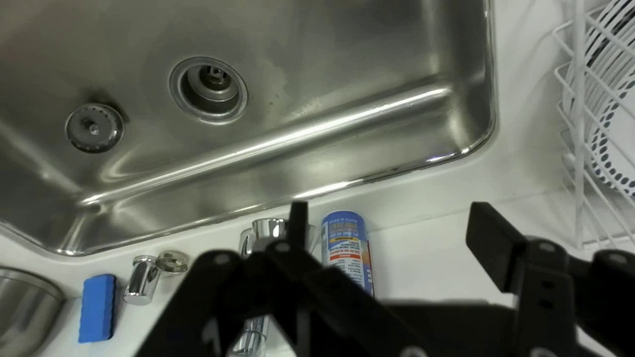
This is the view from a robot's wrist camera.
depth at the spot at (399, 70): 517 mm
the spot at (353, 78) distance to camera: 529 mm
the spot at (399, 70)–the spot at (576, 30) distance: 217 mm
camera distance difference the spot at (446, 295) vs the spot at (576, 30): 128 mm
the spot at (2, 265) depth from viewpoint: 640 mm
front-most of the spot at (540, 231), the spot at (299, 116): The spot at (540, 231)
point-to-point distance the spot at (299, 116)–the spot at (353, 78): 106 mm
